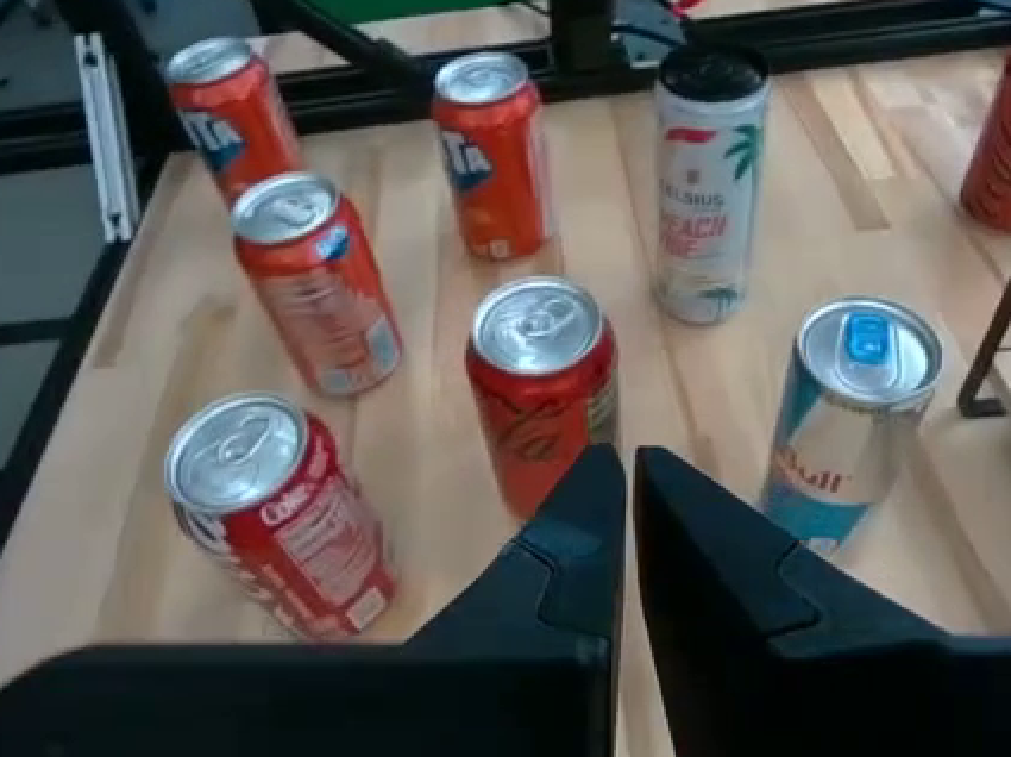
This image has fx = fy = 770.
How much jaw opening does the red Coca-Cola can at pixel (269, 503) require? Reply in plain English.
A gripper closing on the red Coca-Cola can at pixel (269, 503) needs an opening of about 5.6cm.
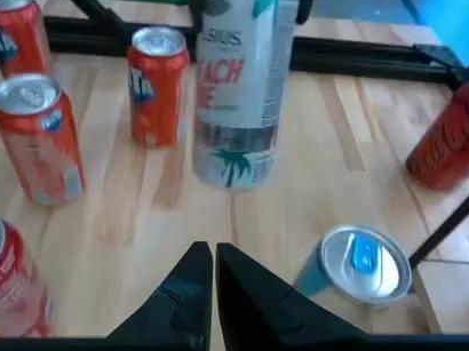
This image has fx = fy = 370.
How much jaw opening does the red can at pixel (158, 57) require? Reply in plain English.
A gripper closing on the red can at pixel (158, 57) needs an opening of about 6.0cm.
